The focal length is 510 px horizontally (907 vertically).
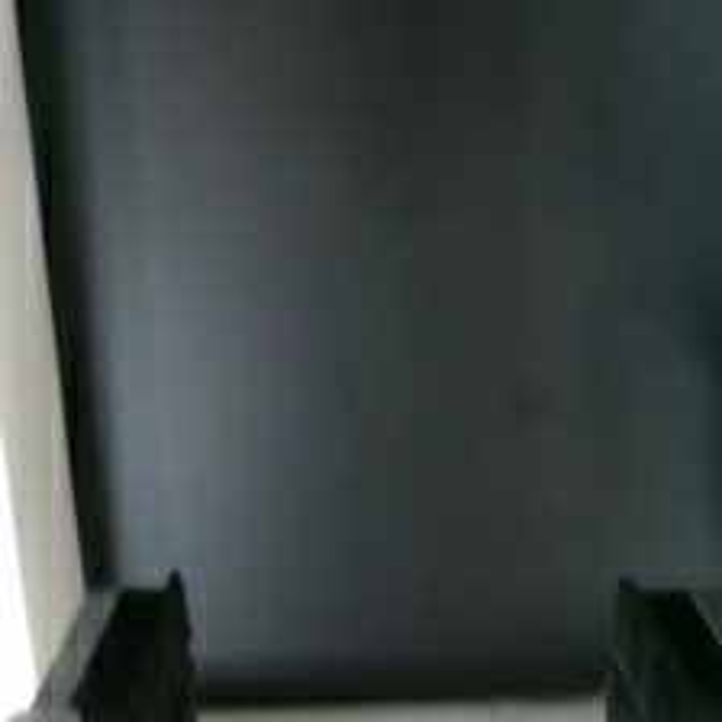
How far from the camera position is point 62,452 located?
0.196 m

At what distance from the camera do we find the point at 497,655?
0.214 meters

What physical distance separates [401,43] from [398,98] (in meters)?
0.010

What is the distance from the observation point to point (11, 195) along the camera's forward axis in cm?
17.5

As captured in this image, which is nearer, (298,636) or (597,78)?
(597,78)

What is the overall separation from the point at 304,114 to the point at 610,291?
11.9 cm

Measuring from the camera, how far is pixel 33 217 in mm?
182

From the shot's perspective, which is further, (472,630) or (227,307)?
(472,630)

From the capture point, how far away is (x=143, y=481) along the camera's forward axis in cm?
20.1

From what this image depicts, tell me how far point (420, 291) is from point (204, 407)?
0.284 feet

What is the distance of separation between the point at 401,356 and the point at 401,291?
14 mm

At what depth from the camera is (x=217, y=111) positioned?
17.9cm

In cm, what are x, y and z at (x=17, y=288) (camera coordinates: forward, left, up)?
(17.8, 12.2, 1.3)

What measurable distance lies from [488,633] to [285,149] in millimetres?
136

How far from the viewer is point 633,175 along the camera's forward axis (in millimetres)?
184

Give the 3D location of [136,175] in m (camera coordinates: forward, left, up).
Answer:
(0.183, 0.082, 0.036)

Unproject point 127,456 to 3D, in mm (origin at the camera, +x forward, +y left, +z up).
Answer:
(199, 93, -22)

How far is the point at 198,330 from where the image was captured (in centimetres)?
19.2

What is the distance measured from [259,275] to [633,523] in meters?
0.158

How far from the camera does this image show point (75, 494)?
0.202m

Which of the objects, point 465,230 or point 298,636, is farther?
point 298,636
